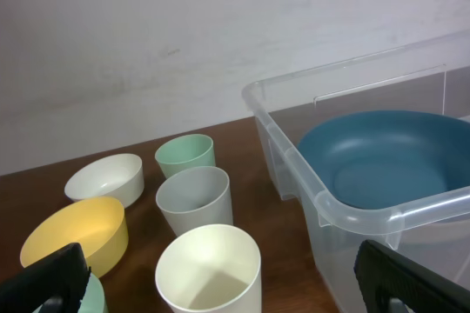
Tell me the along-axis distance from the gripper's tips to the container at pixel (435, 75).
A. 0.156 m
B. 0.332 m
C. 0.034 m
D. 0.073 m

B

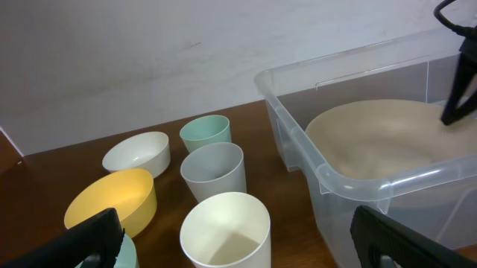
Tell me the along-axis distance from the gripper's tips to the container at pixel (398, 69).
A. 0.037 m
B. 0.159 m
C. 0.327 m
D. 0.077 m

C

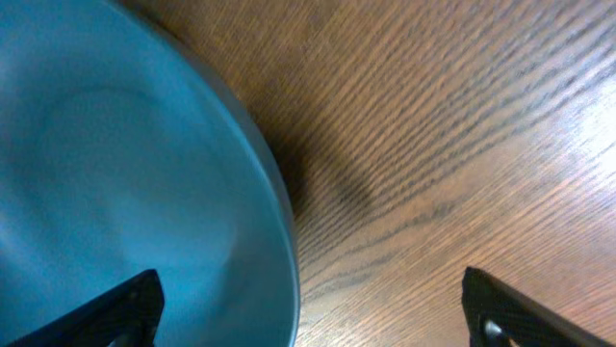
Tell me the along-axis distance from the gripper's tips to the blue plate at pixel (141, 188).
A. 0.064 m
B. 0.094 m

A

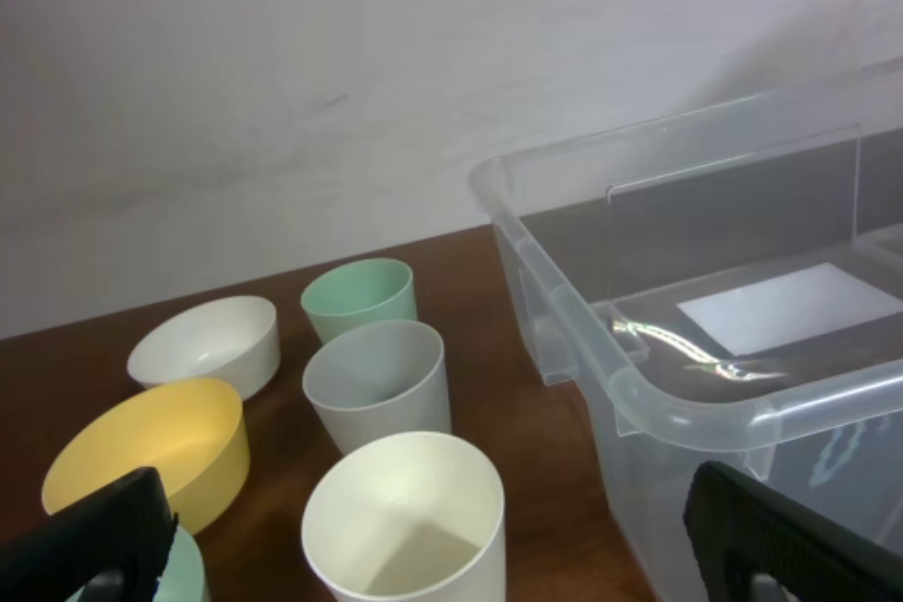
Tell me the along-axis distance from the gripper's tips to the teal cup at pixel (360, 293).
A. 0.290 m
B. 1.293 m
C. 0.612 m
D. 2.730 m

A

